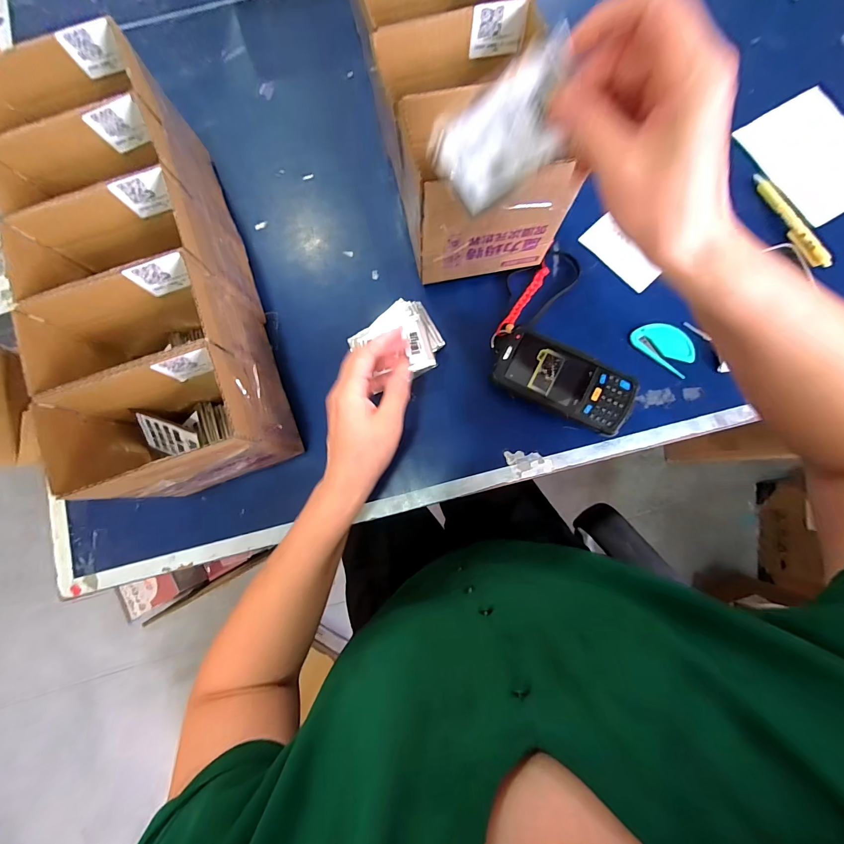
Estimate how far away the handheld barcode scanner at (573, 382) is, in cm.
40.9
